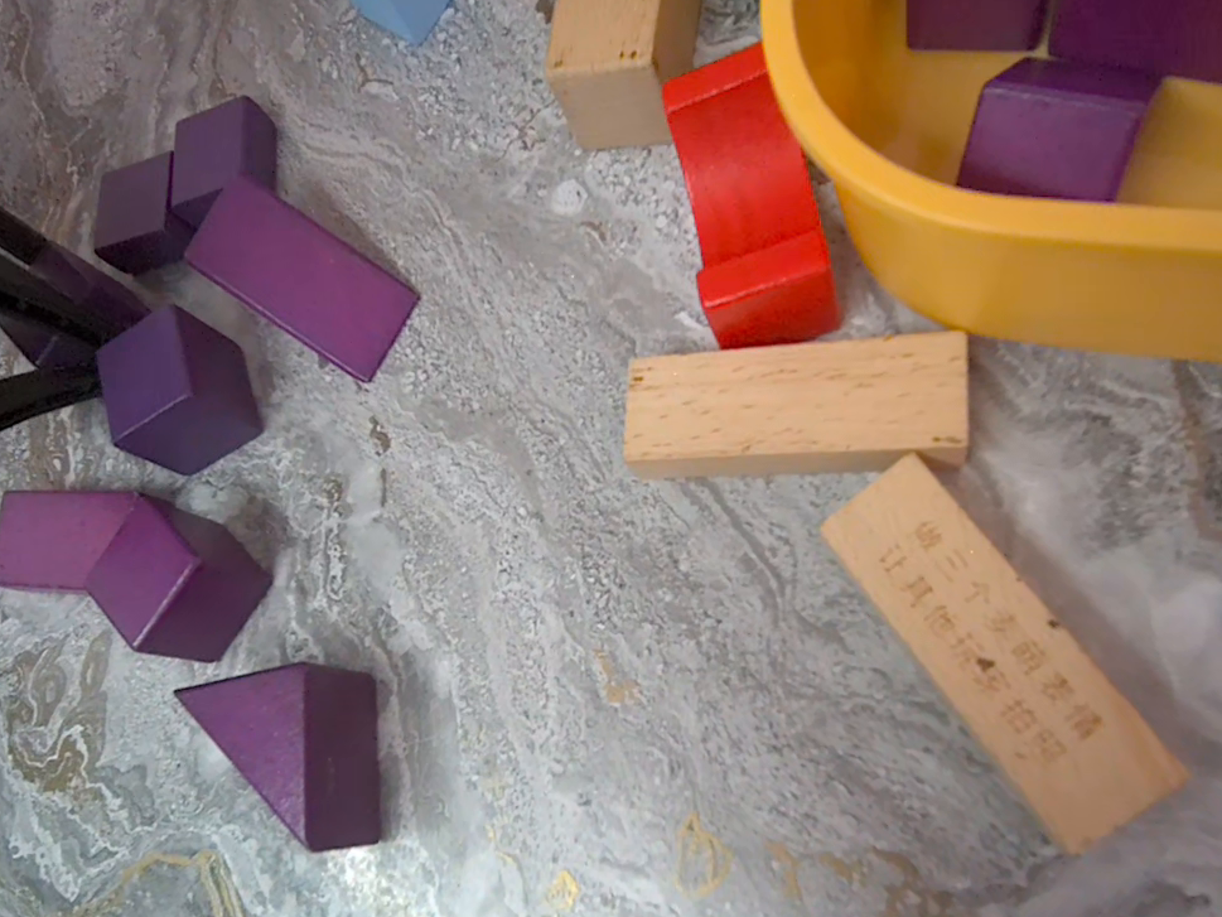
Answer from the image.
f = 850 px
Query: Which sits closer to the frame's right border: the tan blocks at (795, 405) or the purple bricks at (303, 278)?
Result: The tan blocks
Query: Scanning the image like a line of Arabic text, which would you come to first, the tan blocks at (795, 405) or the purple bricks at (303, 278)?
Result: The tan blocks
